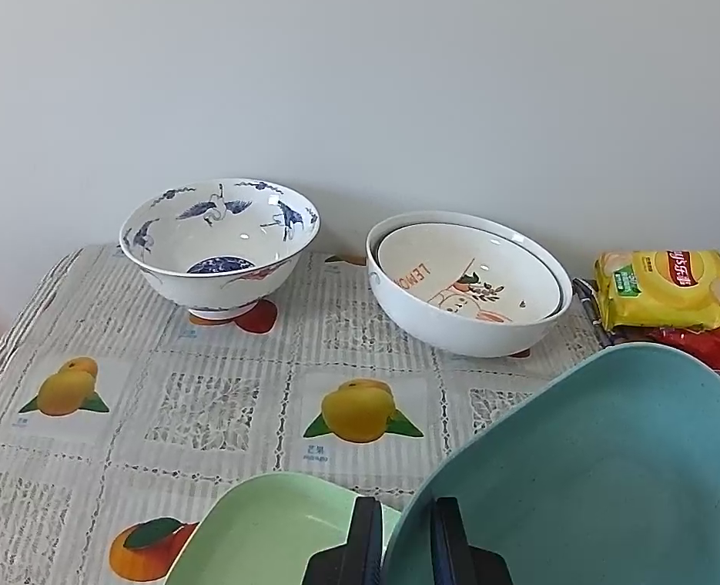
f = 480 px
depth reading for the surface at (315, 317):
44.3 cm.
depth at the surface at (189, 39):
41.5 cm.
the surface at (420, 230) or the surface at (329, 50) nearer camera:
The surface at (329, 50).
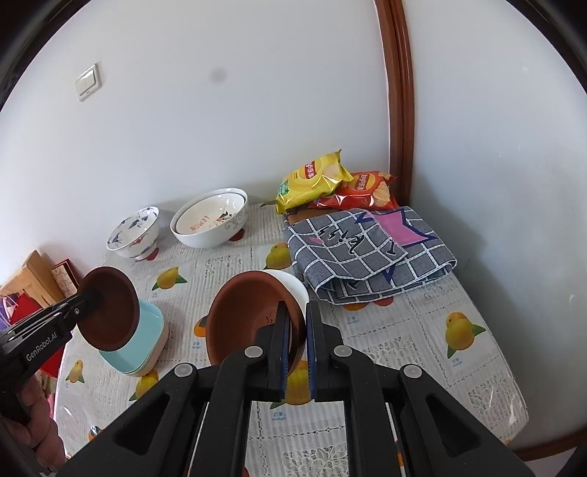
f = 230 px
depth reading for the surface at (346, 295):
32.1 cm.
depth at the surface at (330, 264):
32.5 cm.
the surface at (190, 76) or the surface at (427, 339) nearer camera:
The surface at (427, 339).
